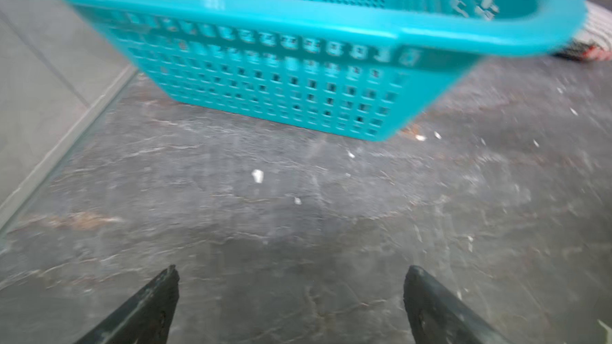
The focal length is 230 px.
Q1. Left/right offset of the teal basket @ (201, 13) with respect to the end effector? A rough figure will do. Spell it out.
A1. Left three centimetres

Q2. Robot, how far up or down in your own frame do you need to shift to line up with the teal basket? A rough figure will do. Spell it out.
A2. Up nine centimetres

